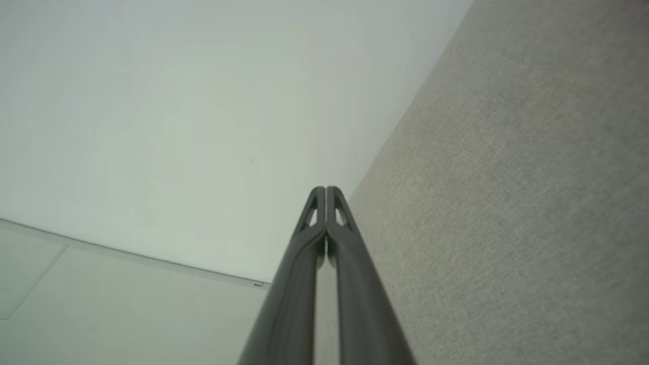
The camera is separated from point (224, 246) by 96.4 cm.
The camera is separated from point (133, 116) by 65.8 cm.
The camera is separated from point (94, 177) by 79.1 cm.
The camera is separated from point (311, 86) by 59.4 cm.
